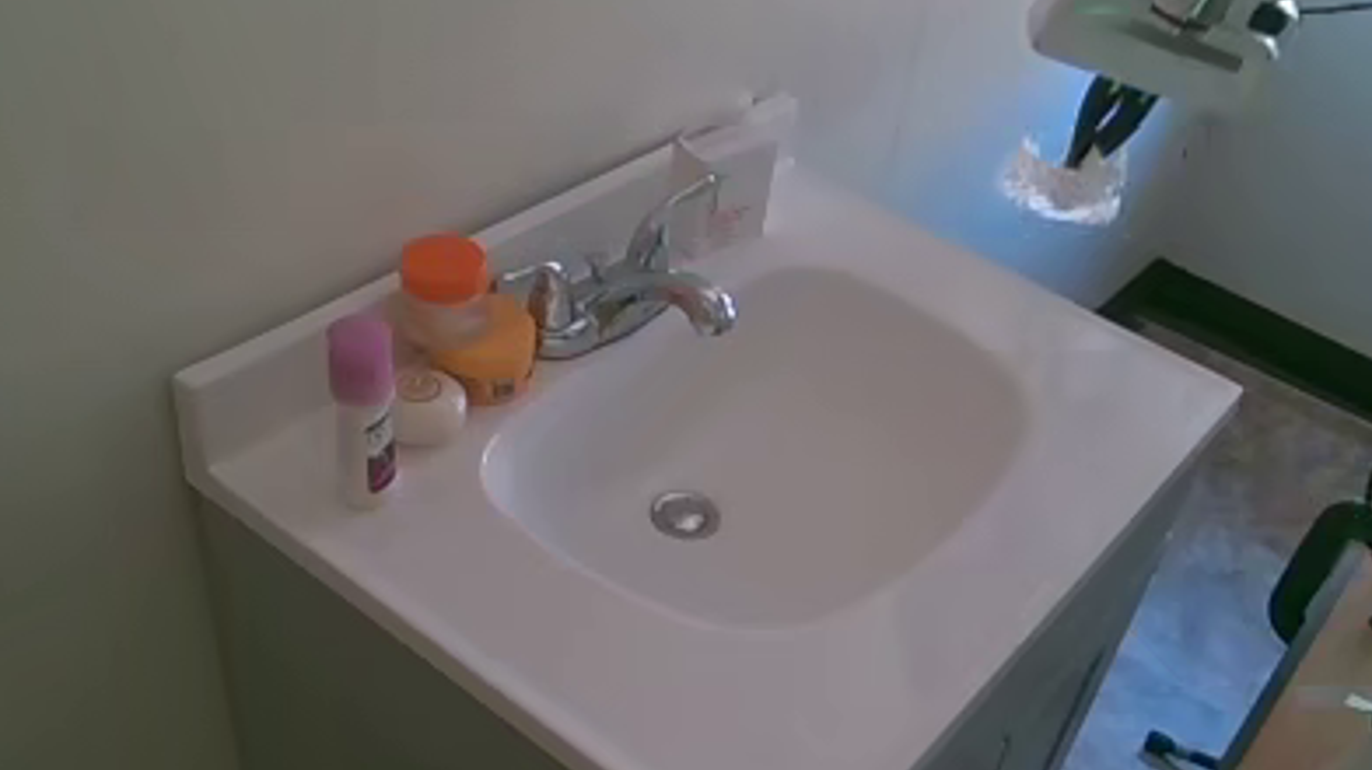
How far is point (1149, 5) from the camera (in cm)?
105.5
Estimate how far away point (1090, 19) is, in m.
1.07
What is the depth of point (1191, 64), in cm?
109.2
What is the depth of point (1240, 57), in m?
1.09
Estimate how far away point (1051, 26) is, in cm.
107.0
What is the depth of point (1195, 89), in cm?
110.7
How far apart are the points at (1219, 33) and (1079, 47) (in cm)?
10.5
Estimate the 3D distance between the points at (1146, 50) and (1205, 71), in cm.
5.4
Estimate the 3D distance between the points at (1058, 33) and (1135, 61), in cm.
6.8
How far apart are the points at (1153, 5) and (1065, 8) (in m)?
0.07
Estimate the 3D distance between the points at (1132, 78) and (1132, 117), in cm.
4.0
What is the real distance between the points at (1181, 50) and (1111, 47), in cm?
5.5
